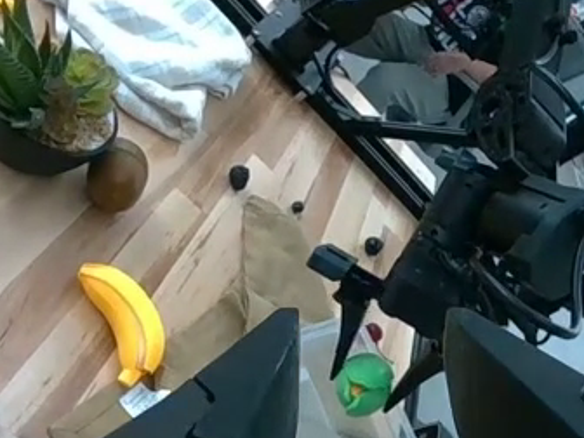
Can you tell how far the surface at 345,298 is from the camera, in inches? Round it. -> Roughly 18 in.
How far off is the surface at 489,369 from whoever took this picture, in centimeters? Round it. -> Roughly 8 cm.
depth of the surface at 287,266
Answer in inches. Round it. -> Roughly 25 in.
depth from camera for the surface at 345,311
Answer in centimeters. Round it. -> Roughly 46 cm.
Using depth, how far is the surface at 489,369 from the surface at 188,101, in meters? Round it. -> Roughly 0.56 m.
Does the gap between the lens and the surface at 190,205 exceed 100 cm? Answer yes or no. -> No.
